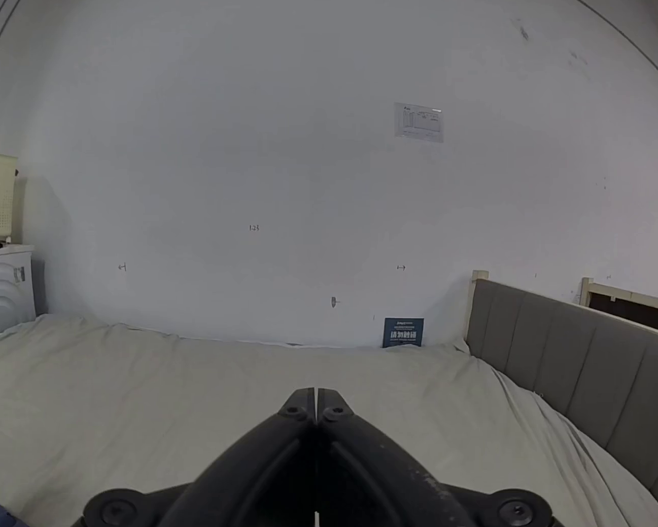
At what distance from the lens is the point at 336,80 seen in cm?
109.4

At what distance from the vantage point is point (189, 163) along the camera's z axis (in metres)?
1.096

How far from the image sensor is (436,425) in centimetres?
58.8

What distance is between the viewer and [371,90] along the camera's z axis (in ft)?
3.629

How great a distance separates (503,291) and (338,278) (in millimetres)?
636

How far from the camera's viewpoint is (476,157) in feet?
3.786

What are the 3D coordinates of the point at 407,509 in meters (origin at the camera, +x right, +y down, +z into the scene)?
(0.017, 0.051, 0.044)

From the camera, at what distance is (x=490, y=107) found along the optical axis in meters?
1.134

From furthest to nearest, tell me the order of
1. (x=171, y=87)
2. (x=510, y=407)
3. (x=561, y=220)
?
(x=561, y=220), (x=171, y=87), (x=510, y=407)

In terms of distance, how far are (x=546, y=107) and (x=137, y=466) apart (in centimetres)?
213.1

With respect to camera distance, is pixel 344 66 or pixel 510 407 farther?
pixel 344 66

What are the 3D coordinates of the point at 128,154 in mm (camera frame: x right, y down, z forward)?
(-931, -514, 1071)

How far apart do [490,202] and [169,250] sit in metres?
1.448

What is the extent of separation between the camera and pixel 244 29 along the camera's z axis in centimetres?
104.0

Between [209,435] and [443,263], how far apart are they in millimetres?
1073

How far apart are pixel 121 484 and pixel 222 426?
26.9 centimetres

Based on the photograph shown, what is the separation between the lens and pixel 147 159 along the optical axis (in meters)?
1.080

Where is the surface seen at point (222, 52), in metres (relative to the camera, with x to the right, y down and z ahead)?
(-0.486, -0.986, 1.049)

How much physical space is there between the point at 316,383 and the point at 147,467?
53.1 cm

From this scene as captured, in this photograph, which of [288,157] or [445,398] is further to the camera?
[288,157]

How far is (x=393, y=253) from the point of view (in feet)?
3.847

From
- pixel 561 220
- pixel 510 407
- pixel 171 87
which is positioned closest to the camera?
pixel 510 407

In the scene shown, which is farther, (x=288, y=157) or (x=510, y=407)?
(x=288, y=157)
